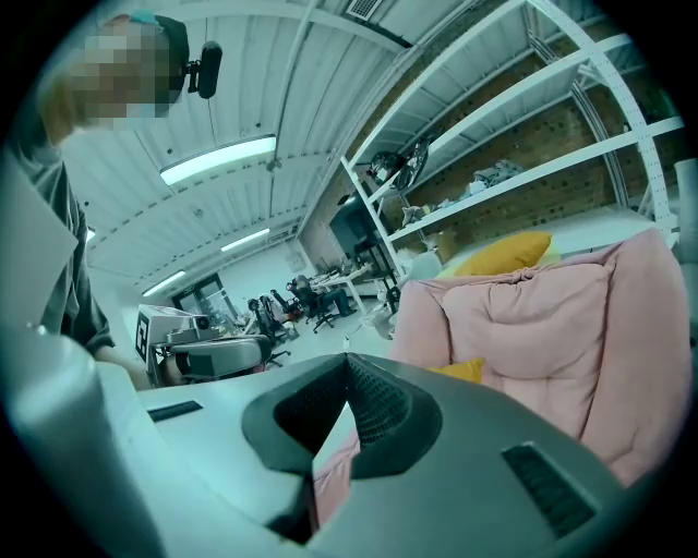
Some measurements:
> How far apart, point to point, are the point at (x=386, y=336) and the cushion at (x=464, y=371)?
166 cm
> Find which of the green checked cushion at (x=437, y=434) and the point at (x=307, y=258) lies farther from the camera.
no green checked cushion in view
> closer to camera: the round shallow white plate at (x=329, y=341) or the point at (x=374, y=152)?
not in this picture
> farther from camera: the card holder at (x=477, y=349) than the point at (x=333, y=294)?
not in the image
